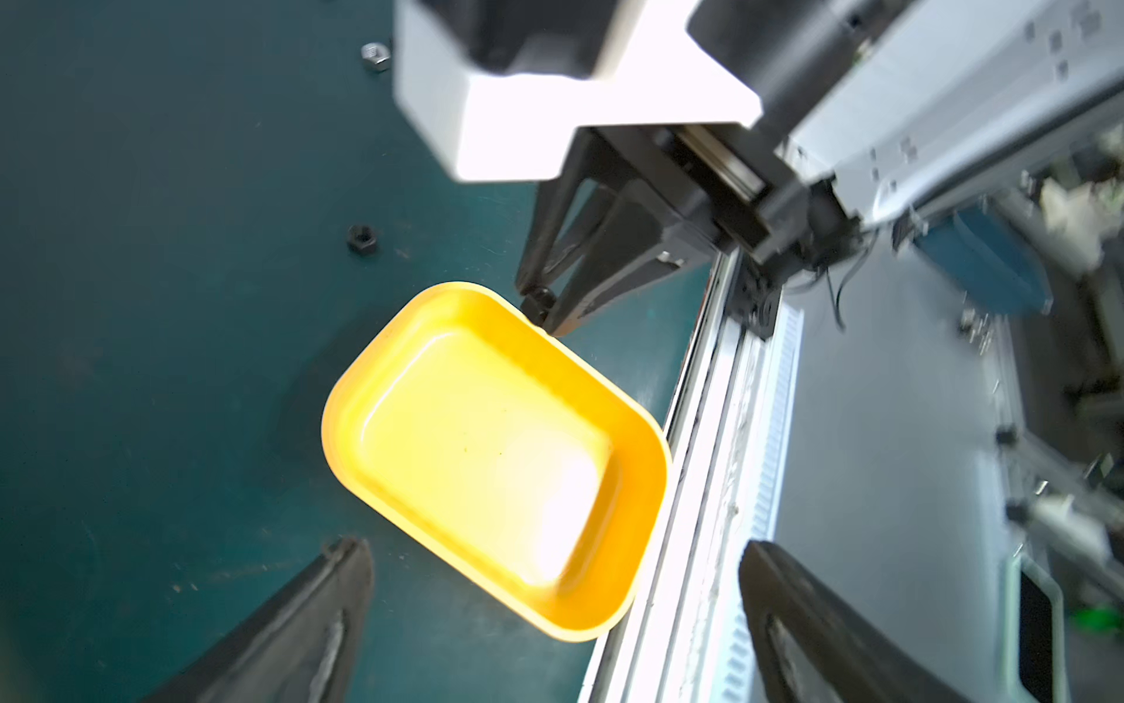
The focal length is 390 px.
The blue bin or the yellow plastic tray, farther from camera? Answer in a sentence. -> The blue bin is the more distant one.
